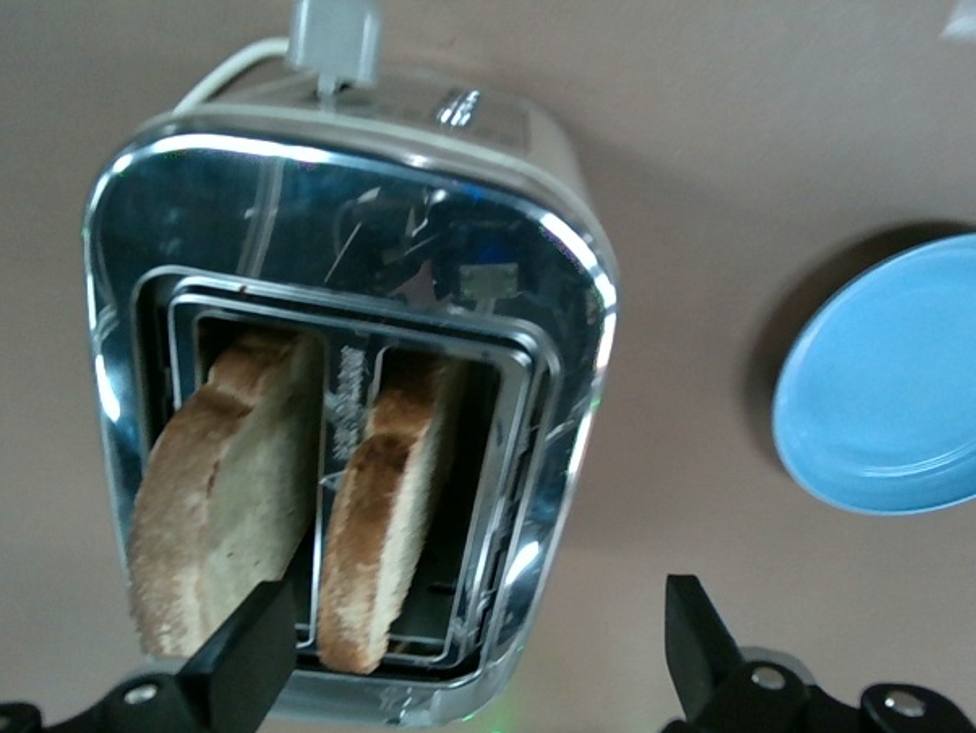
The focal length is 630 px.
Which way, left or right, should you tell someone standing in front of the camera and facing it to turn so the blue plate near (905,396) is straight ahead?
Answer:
left
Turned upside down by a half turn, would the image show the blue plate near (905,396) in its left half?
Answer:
yes
